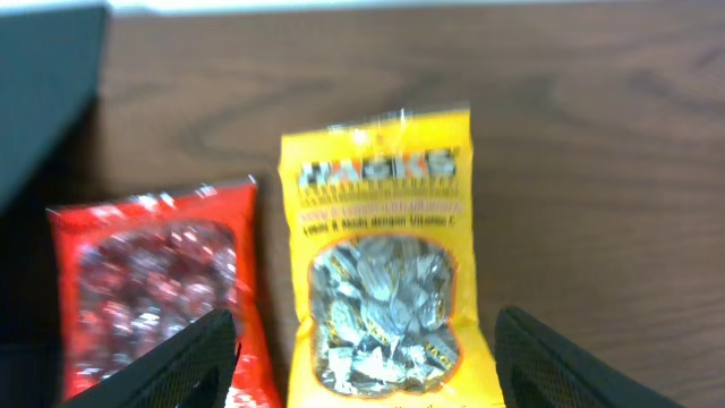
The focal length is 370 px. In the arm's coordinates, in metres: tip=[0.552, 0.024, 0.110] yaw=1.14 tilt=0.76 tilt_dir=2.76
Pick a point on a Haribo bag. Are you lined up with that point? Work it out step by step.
Haribo bag: pixel (391, 350)
Where the gripper would land if lowered vertically: (366, 334)
Offset right in the picture ≈ 0.011 m
Offset up in the picture ≈ -0.007 m
Picture right, in the arm's axes = (cos(yaw), sin(yaw)) = (cos(1.14), sin(1.14)) = (0.418, 0.909)
Picture up, in the arm's axes = (-sin(yaw), cos(yaw)) = (-0.909, 0.418)
Move = offset right · picture right + offset up · picture up = 0.011 · (0.418, 0.909) + (-0.007) · (-0.909, 0.418) = (0.011, 0.007) m
Goal = tip + move = (0.552, 0.024) + (0.011, 0.007) = (0.563, 0.031) m
Length of the move = √(0.011² + 0.007²) = 0.013 m
Lined up (within 0.02 m)? 0.013 < 0.02, so yes
